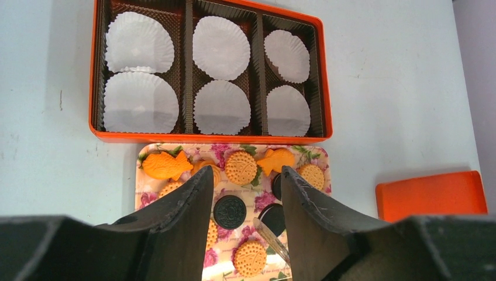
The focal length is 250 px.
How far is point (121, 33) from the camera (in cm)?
32.7
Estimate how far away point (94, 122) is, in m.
0.275
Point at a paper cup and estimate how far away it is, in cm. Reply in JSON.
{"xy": [140, 47], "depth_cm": 33.8}
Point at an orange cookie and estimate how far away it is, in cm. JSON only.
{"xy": [240, 164], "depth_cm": 36.4}
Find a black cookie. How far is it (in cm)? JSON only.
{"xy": [230, 209], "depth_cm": 34.5}
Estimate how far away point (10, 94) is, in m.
0.284
